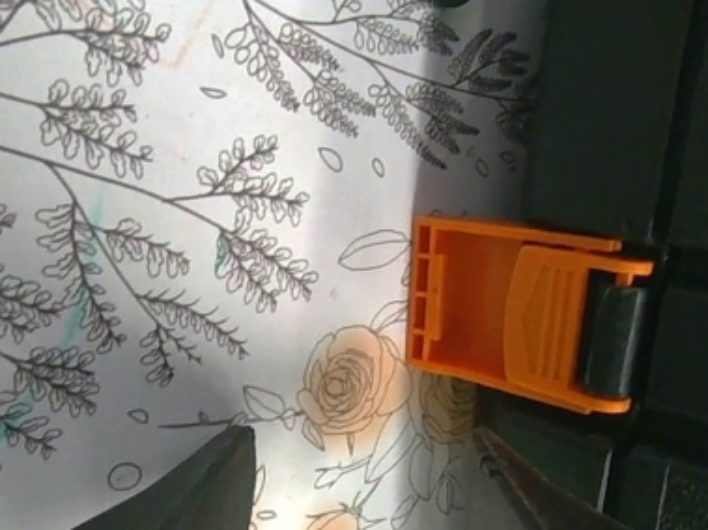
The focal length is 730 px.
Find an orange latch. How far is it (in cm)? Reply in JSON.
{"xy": [499, 290], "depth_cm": 16.2}
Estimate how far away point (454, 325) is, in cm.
17.1
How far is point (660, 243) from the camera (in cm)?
14.1
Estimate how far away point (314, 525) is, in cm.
17.0
